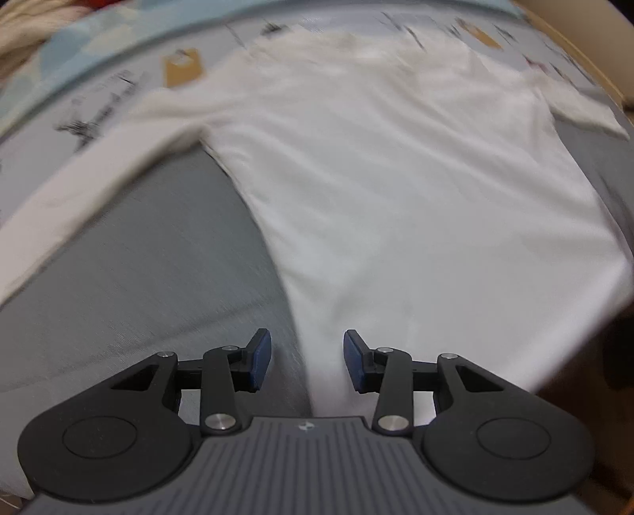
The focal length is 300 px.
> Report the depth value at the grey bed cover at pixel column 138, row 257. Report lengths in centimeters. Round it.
22 centimetres
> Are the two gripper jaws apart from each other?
Yes, they are apart
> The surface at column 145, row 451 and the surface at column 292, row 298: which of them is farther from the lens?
The surface at column 292, row 298
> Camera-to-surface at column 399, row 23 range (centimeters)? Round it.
39 centimetres
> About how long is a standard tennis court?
A standard tennis court is about 23.8 metres long.
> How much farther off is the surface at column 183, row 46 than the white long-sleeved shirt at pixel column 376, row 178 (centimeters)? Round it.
12 centimetres
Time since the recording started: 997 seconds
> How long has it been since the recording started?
997 seconds
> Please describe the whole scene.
A white long-sleeved top is spread out on a grey cover that has a pale printed area near the far side. Light blue patterned fabric lies along the far edge. The two dark jaws of a gripper reach in from the bottom of the view.
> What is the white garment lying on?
A grey cover
